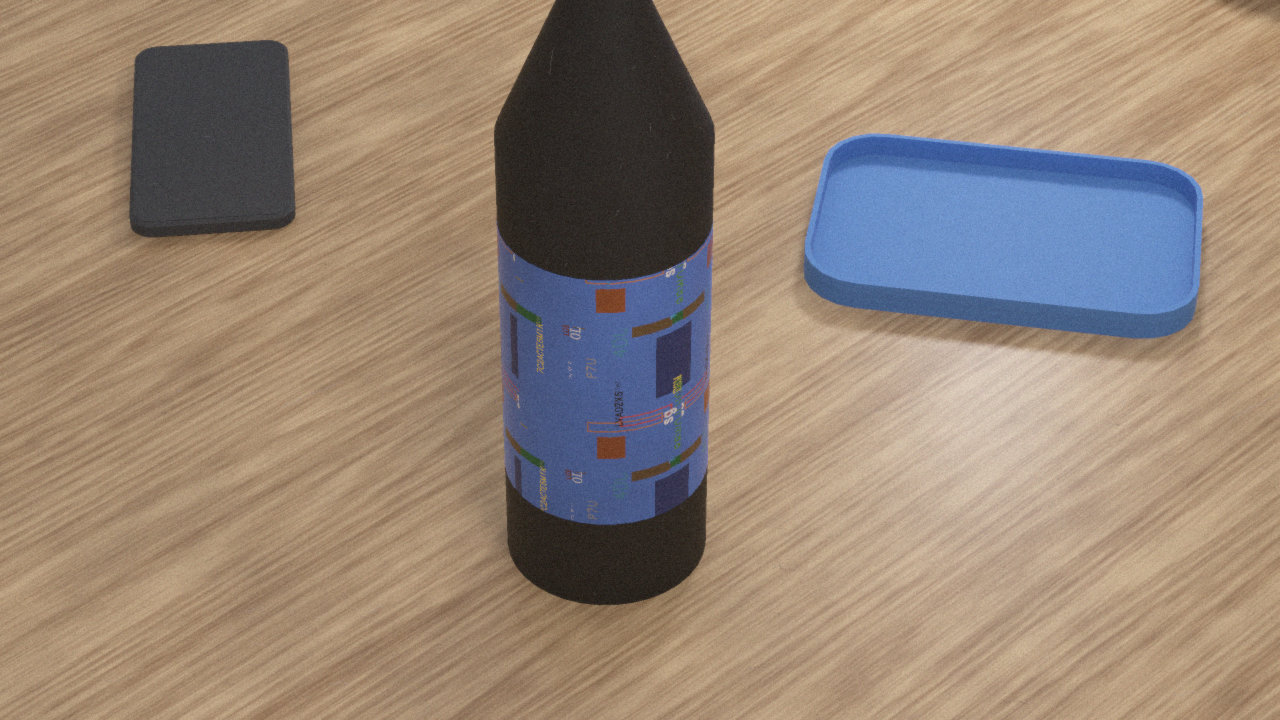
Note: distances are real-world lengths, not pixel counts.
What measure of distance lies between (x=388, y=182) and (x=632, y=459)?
0.307 m

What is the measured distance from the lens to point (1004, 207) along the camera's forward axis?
1270 mm

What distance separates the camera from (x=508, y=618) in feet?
3.488

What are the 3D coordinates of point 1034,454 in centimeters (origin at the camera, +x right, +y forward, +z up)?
(15.7, 113.9, -3.8)

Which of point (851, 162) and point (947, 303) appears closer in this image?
point (947, 303)

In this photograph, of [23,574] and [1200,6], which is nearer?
[23,574]

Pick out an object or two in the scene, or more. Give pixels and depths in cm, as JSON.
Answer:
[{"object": "phone", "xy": [211, 139], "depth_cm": 130.1}]

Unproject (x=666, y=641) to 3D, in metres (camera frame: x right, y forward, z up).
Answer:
(0.010, 1.054, -0.103)

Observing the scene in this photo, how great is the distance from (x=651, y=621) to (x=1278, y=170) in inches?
16.26

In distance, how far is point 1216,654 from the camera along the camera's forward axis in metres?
1.049

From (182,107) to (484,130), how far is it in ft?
0.458

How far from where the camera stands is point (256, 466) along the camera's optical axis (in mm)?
1132

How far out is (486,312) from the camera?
121.2 centimetres

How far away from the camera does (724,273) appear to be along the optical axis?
4.052 ft

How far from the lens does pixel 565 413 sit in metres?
1.016

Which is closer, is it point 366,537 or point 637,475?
point 637,475

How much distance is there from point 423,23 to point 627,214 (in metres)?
0.463

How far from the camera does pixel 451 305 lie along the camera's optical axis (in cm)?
121.6
